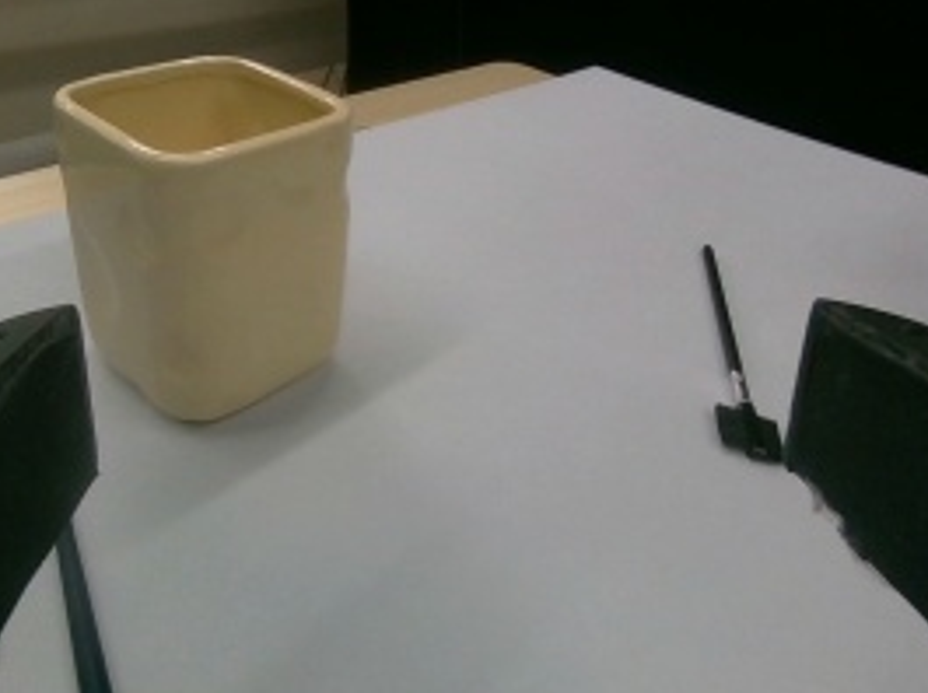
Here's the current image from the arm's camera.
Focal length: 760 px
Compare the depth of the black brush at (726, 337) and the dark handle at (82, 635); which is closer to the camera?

the dark handle

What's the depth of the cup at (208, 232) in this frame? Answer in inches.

9.2 inches

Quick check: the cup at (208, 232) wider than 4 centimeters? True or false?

true

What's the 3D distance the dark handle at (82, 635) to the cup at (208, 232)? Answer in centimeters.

12.0 centimeters

